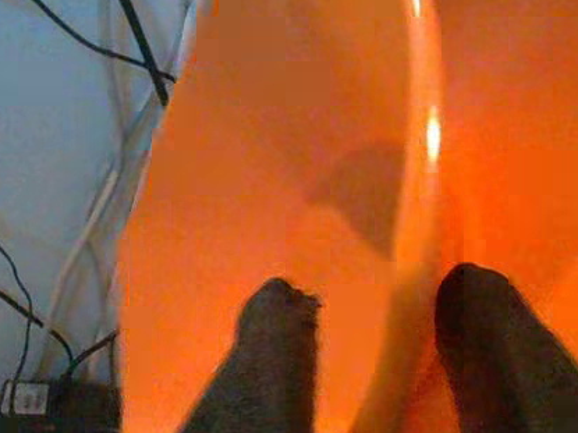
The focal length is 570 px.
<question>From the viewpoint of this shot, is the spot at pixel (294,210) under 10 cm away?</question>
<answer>no</answer>
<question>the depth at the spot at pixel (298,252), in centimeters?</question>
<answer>around 20 cm</answer>
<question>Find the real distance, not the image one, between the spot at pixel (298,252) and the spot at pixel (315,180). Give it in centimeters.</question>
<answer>around 3 cm</answer>
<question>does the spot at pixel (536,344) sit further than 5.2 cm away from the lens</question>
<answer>yes</answer>
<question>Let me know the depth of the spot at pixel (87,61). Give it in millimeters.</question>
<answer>around 433 mm</answer>
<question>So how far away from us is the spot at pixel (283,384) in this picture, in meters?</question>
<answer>around 0.07 m</answer>
